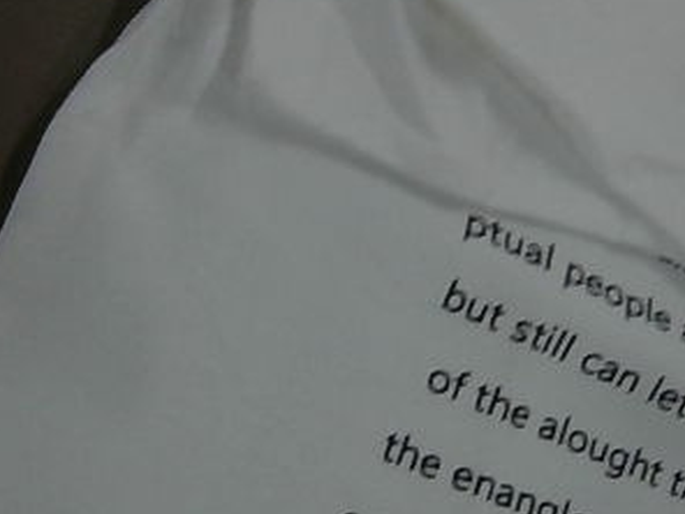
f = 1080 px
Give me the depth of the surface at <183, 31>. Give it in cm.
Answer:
26.6
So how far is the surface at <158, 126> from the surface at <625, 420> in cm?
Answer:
15.6
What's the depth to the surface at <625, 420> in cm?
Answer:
30.9
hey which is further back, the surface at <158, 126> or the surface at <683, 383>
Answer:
surface at <683, 383>
